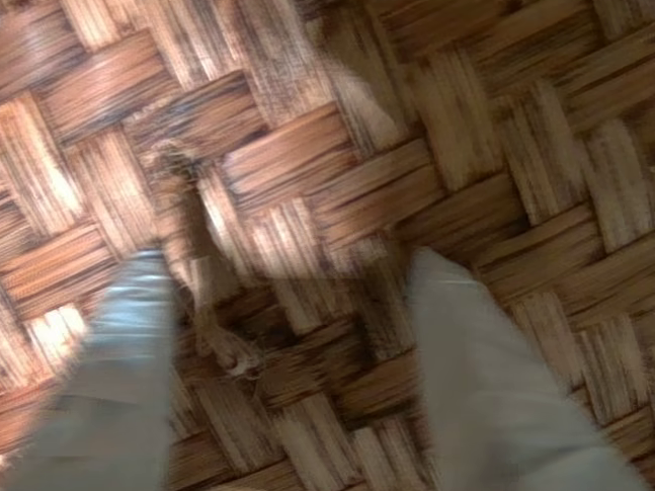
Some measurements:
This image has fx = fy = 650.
As for point column 319, row 81 and point column 639, row 330, the farther away is point column 639, row 330.
The small loop handle at column 203, row 279 has a depth from the camera of 13.1 cm.
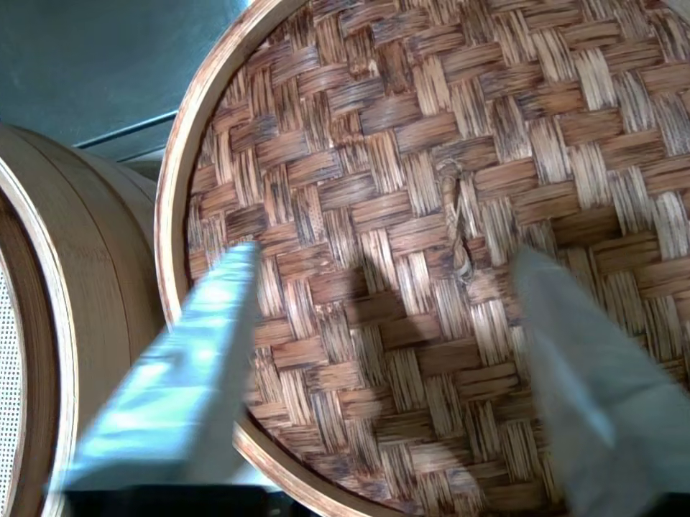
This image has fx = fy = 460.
The bamboo steamer lid at column 476, row 216 has a depth from the camera of 18.5 cm.
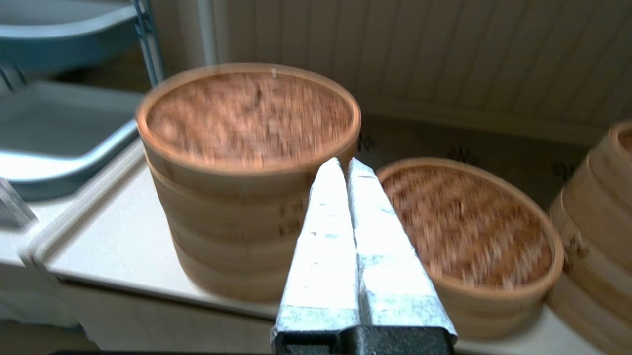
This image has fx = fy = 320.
Point column 39, row 94 has a depth from the camera of 71.6 cm.
